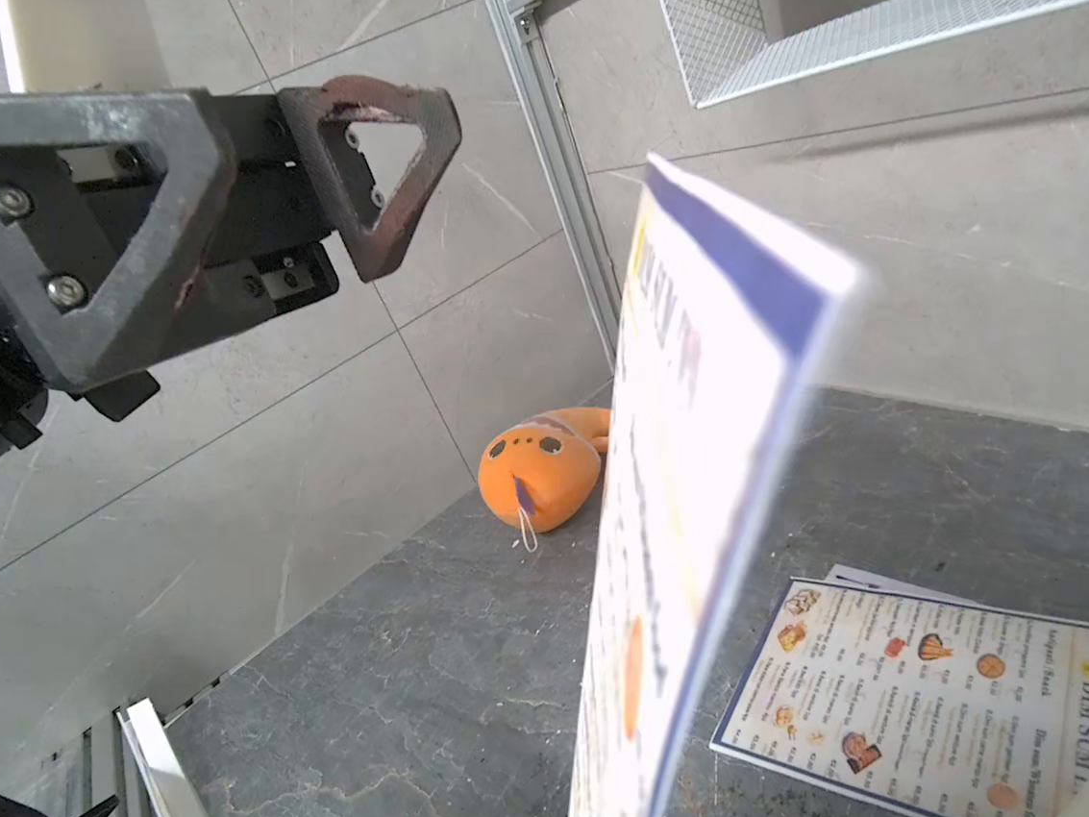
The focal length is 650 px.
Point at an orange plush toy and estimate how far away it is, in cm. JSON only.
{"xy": [540, 463], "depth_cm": 59.6}
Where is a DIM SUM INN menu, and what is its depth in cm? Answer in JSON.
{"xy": [950, 711], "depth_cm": 37.1}
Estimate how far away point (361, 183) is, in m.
0.25
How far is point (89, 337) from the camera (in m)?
0.17
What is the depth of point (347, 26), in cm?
67.2
